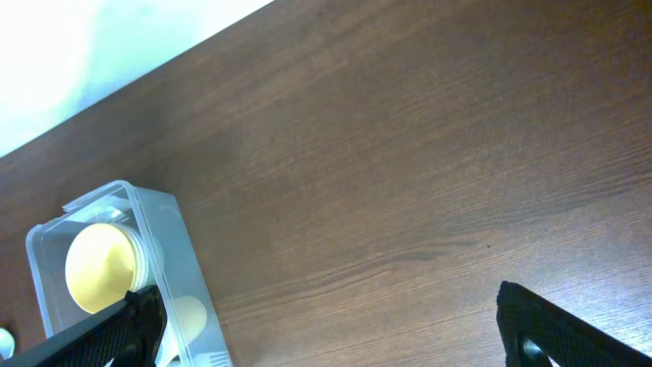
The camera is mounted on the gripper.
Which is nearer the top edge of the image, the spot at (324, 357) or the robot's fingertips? The robot's fingertips.
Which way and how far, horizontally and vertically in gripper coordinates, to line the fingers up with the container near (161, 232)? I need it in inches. 8.4 inches left and 6.6 inches down.
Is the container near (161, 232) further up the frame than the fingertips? Yes.
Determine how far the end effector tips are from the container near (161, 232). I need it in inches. 15.6 inches.
